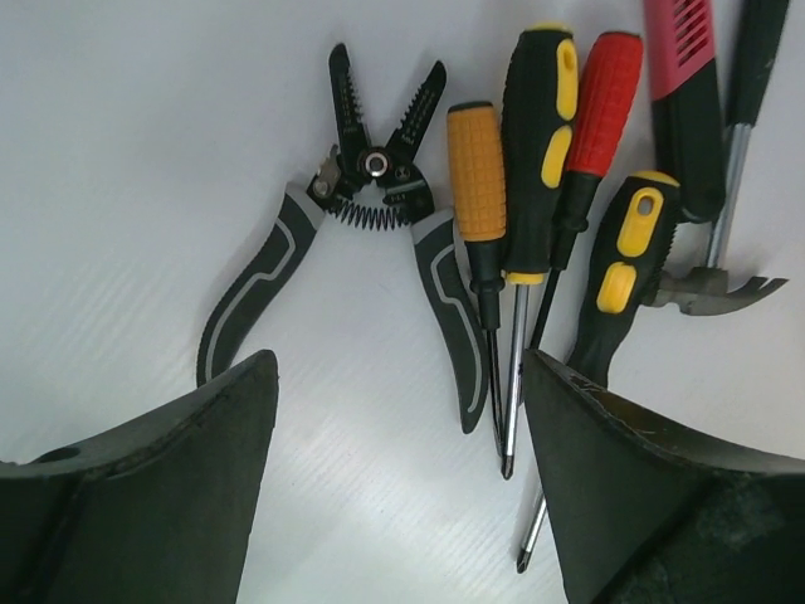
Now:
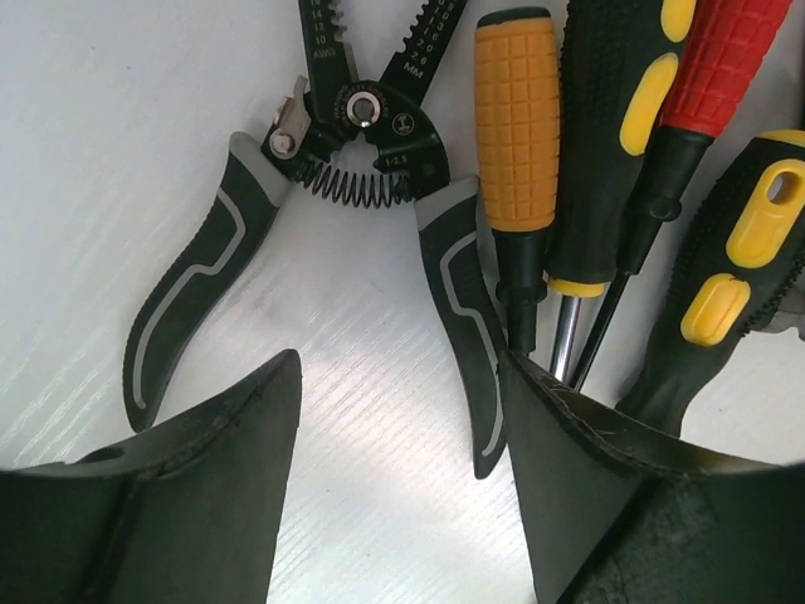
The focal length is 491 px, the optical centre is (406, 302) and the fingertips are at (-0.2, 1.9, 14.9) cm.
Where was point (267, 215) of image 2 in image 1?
[310, 236]
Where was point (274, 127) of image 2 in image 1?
[316, 177]
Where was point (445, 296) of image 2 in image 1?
[435, 289]
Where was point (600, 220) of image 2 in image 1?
[535, 231]
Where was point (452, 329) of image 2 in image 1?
[440, 314]
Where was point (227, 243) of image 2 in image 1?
[281, 257]
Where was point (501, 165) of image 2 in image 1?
[468, 197]
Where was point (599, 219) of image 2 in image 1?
[534, 230]
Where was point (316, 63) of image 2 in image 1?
[345, 136]
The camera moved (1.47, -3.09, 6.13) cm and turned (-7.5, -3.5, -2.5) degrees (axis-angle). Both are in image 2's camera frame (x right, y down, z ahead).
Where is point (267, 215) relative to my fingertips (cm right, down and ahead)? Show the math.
Match in image 1: (310, 236)
Lens distortion: small
Corrected for the turn = (310, 236) rotated by (7.5, 3.5, 2.5) degrees = (343, 166)
Disparity in x = 343 - 267 = 76 px
Pixels from centre = 343 - 406 = -63 px
Depth = (focal length · move right - pixels from centre · move ahead) / disparity = (491 · 1.47 - (-63) · 6.13) / 76 = (721.77 - (-386.19)) / 76 = 1107.96 / 76 = 14.6 cm
Right of the camera = (x - centre x) · depth / focal length = (267 - 406) · 14.6 / 491 = -4.1 cm
Down from the camera = (y - centre y) · depth / focal length = (215 - 302) · 14.6 / 491 = -2.6 cm
From the fingertips = (right, down, depth) - fingertips = (-4.1, -2.6, 14.6) - (-0.2, 1.9, 14.9) = (-3.9, -4.5, -0.3) cm
Is that point where the fingertips would close? no
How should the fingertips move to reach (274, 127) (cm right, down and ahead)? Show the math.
Match in image 1: (316, 177)
Lens distortion: small
Corrected for the turn = (316, 177) rotated by (7.5, 3.5, 2.5) degrees = (351, 104)
Disparity in x = 351 - 274 = 77 px
Pixels from centre = 351 - 406 = -55 px
Depth = (focal length · move right - pixels from centre · move ahead) / disparity = (491 · 1.47 - (-55) · 6.13) / 77 = (721.77 - (-337.15)) / 77 = 1058.92 / 77 = 13.8 cm
Right of the camera = (x - centre x) · depth / focal length = (274 - 406) · 13.8 / 491 = -3.7 cm
Down from the camera = (y - centre y) · depth / focal length = (127 - 302) · 13.8 / 491 = -4.9 cm
From the fingertips = (right, down, depth) - fingertips = (-3.7, -4.9, 13.8) - (-0.2, 1.9, 14.9) = (-3.5, -6.8, -1.1) cm
Is that point where the fingertips would close? no
